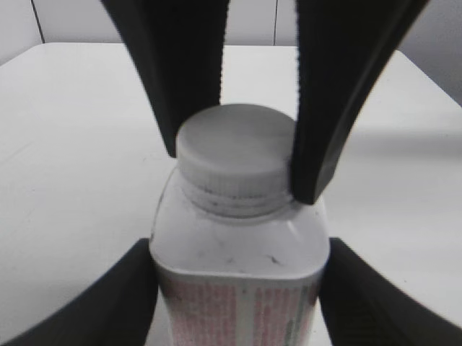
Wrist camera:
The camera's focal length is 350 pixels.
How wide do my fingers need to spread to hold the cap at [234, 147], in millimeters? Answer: 29 mm
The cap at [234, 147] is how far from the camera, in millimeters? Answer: 93 mm
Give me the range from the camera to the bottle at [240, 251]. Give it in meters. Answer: 0.096 m
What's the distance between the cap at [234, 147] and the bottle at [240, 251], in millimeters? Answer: 28 mm
